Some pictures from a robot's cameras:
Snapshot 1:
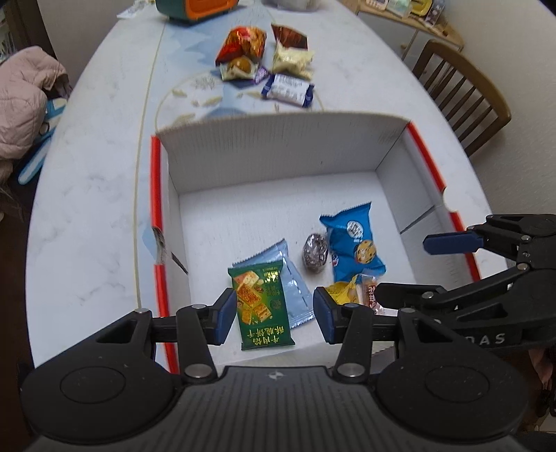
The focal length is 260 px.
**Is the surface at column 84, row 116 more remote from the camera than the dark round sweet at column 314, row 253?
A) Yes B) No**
A)

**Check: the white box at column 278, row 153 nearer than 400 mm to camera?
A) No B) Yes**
B)

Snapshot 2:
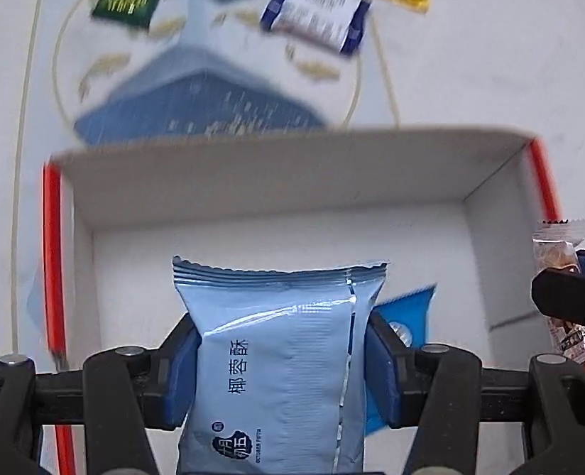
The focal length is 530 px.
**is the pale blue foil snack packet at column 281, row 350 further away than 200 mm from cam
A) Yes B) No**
B)

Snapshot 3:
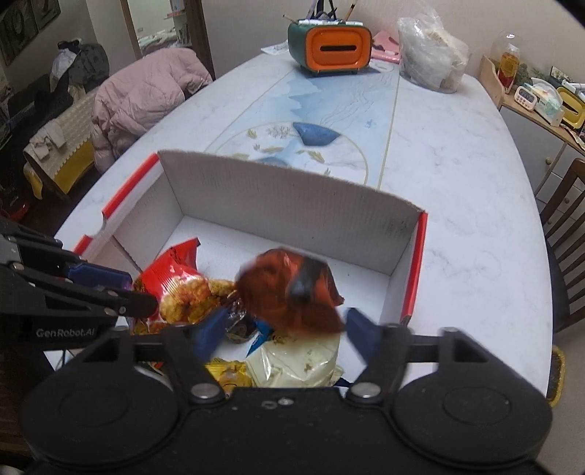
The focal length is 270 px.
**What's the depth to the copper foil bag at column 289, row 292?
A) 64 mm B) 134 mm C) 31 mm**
B)

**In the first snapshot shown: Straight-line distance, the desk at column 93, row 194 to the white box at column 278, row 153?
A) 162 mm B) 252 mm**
B)

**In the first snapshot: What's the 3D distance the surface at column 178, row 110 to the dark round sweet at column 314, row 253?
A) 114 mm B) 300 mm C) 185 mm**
B)

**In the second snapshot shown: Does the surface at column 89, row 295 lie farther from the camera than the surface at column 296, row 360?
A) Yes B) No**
A)

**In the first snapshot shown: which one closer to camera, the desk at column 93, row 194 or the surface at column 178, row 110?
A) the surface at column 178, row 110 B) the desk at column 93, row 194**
B)

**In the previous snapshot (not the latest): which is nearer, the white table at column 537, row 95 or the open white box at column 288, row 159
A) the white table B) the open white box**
B)

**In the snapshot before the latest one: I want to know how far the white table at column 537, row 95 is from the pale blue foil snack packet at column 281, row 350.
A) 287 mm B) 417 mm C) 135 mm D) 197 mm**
B)

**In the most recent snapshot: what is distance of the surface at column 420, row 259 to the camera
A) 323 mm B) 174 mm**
B)

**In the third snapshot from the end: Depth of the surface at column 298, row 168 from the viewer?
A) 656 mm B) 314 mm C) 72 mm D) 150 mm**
B)

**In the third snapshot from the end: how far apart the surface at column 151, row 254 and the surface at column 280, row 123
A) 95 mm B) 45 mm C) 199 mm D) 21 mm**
C)

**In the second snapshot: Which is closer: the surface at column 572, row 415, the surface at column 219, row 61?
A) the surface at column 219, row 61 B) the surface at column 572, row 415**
B)

